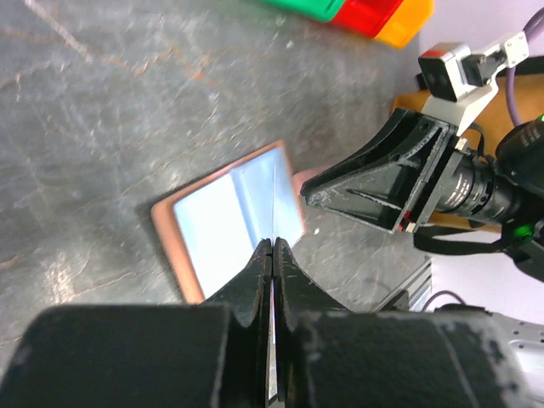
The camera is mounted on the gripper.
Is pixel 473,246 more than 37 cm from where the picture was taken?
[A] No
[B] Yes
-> [B]
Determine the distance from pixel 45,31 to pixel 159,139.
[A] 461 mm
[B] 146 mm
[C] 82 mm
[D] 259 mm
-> [C]
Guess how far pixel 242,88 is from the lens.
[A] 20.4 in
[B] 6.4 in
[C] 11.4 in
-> [C]
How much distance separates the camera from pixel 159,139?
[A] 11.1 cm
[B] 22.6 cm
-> [B]
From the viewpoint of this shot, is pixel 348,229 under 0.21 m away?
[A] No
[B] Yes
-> [A]
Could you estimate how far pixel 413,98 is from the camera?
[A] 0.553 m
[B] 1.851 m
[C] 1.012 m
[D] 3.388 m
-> [A]
